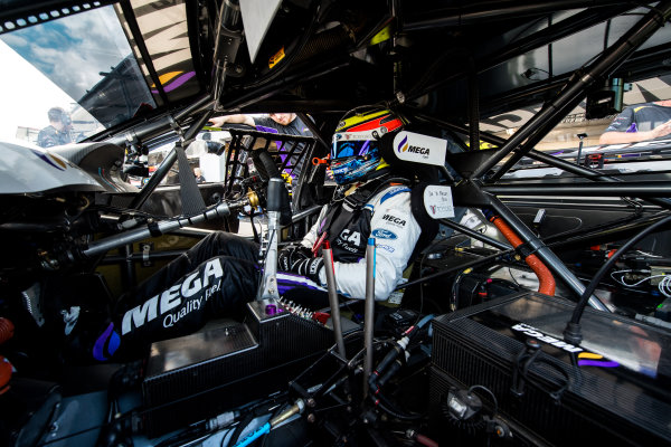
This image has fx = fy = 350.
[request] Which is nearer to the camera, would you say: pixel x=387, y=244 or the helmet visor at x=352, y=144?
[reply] pixel x=387, y=244
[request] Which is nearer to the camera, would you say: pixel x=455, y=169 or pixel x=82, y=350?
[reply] pixel x=82, y=350
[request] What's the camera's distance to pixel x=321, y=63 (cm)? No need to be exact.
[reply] 113 cm
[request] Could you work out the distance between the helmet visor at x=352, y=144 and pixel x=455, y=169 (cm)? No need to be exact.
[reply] 36 cm
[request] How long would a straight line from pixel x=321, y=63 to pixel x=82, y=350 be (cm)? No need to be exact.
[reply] 108 cm
